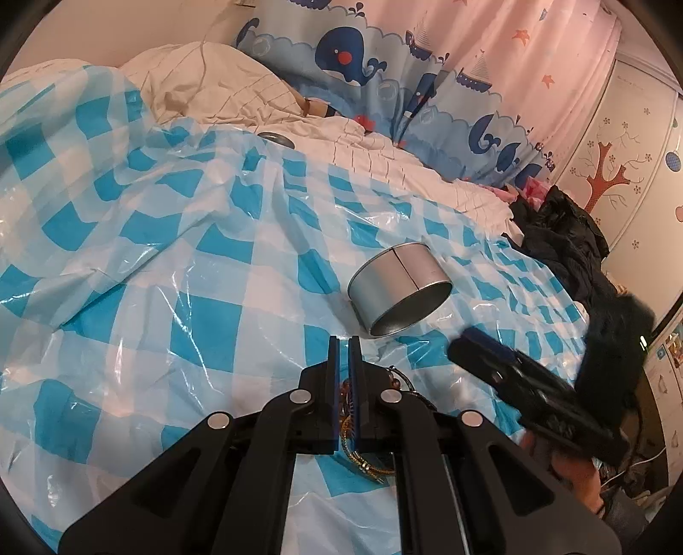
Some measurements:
### Depth-wise, the whale-print curtain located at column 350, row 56 or the blue-and-white checked plastic sheet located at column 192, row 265: which comes first?
The blue-and-white checked plastic sheet

### The round metal tin width (m)?
~0.095 m

